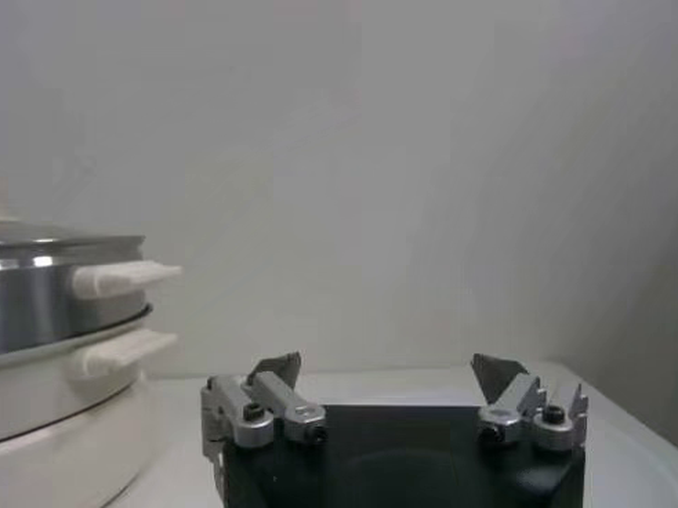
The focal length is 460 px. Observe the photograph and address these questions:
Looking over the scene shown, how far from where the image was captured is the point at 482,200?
0.684 meters

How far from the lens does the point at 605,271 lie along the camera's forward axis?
686 mm

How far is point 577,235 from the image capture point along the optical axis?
68.2cm

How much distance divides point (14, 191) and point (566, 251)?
0.852m

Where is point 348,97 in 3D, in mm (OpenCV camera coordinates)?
(15, -231, 678)

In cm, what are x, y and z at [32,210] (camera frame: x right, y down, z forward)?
(-46.8, -6.6, 72.6)

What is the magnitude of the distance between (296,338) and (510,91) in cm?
49.4

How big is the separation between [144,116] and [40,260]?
0.428 meters

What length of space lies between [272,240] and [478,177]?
1.069 ft

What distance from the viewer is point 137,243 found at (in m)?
0.433

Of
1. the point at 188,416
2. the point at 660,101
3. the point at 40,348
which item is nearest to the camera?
the point at 40,348

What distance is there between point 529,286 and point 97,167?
683mm

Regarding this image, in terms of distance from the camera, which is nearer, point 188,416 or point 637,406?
point 188,416

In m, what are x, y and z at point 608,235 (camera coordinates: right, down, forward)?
(0.417, -0.029, 0.681)

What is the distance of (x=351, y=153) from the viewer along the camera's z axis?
2.250ft

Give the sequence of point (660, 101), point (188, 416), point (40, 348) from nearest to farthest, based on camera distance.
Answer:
1. point (40, 348)
2. point (188, 416)
3. point (660, 101)

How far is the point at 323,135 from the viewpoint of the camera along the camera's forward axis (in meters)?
0.685

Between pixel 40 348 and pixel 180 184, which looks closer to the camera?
pixel 40 348

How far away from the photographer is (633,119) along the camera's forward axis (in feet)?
2.174

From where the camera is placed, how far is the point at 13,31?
69.7cm

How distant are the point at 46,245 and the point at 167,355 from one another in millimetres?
425

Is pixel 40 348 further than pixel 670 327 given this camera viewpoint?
No

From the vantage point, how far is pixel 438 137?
678 millimetres
